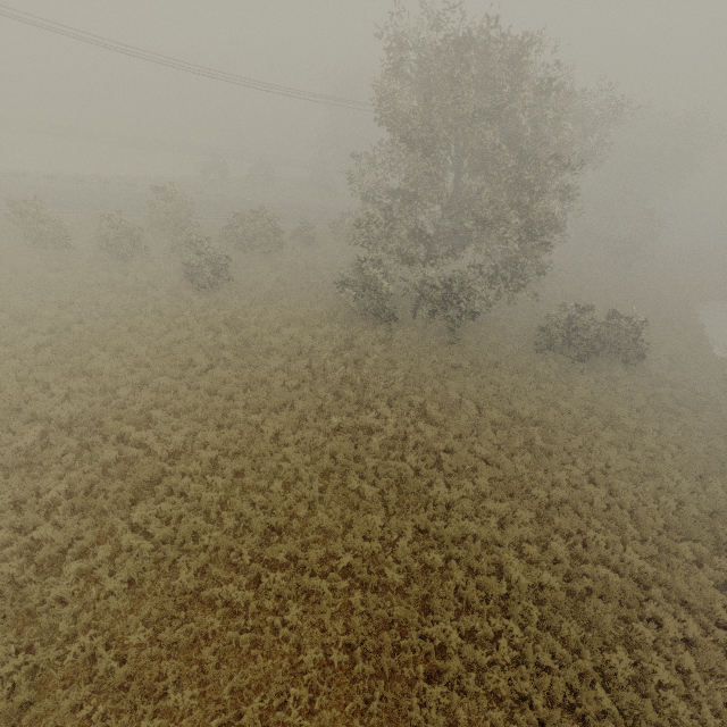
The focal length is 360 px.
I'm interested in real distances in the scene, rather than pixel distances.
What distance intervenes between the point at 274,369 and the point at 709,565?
58.9 feet

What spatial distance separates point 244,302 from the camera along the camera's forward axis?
21125mm

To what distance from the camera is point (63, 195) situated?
30016 mm

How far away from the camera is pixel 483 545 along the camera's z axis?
11.8m

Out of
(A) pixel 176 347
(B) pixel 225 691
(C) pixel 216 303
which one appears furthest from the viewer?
(C) pixel 216 303

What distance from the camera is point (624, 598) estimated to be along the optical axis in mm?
11070

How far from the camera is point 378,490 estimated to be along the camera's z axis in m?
12.6

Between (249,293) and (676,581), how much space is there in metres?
23.4

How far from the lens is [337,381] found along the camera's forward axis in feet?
56.1

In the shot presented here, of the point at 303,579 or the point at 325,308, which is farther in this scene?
the point at 325,308

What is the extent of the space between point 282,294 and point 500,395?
14378mm

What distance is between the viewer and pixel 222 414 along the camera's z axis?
14.0 m

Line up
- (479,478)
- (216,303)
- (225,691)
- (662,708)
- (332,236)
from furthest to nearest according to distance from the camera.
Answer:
(332,236)
(216,303)
(479,478)
(662,708)
(225,691)

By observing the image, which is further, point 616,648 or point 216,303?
point 216,303

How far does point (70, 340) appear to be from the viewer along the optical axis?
16078 mm

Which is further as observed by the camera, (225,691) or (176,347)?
(176,347)

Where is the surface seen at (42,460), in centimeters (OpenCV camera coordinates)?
(-974, 295, 1103)

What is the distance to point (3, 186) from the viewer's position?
2930cm

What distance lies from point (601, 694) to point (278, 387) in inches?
539

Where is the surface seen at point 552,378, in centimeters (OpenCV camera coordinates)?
(1086, 88, 2088)

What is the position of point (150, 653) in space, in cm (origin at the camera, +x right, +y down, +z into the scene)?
(-474, 646, 809)

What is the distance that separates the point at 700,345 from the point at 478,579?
30892 mm
